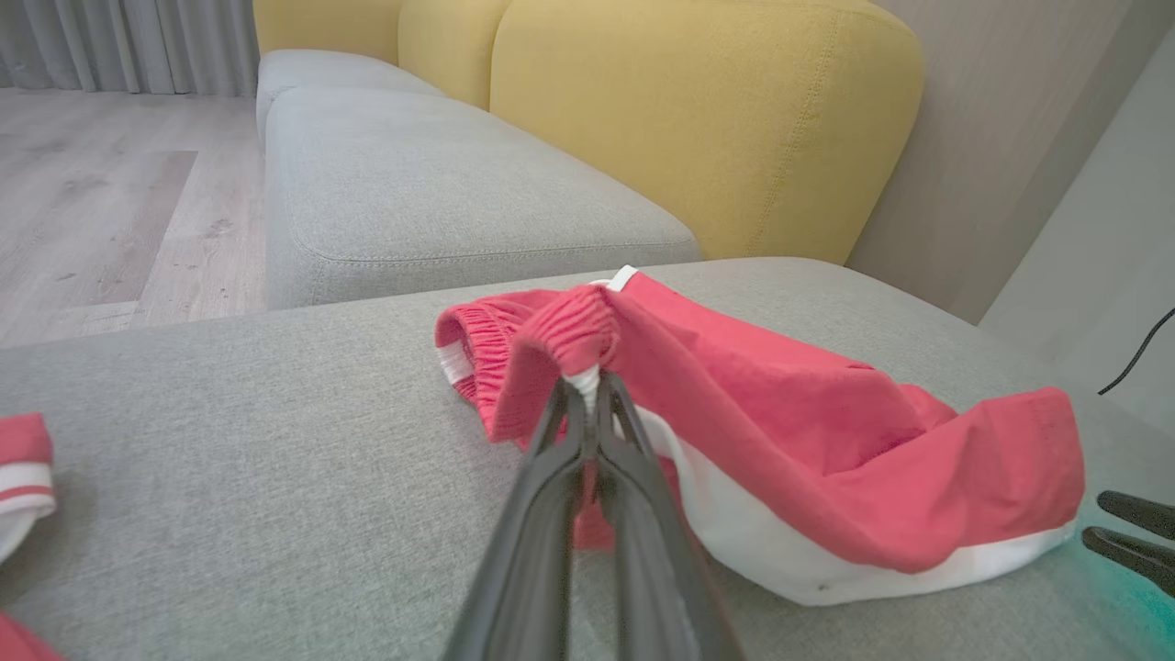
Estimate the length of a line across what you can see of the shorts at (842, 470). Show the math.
Physical span ≈ 31.6 cm
Edges: (441, 356), (1066, 535)
Span in pixels = sqrt((1066 - 441)^2 + (535 - 356)^2) = 650 px
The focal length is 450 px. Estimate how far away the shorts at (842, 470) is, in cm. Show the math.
Distance = focal length * physical span / span in pixels = 450 * 31.6 / 650 = 21.9 cm
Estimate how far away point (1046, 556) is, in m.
0.212
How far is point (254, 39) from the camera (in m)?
2.436
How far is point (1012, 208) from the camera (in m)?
0.643
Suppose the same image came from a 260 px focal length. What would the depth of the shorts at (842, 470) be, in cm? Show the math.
Distance = focal length * physical span / span in pixels = 260 * 31.6 / 650 = 12.6 cm
